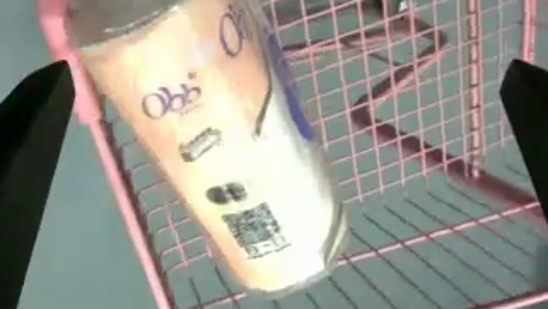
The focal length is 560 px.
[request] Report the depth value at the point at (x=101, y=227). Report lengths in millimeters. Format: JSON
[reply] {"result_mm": 1099}
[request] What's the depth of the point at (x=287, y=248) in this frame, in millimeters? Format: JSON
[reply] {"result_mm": 316}
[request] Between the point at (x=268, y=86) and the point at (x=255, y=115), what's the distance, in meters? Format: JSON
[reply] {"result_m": 0.018}
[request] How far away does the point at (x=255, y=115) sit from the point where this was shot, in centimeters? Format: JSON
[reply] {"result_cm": 27.9}
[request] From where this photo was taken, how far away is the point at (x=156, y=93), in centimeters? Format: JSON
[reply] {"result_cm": 25.2}
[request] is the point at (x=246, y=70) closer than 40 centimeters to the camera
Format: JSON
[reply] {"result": true}
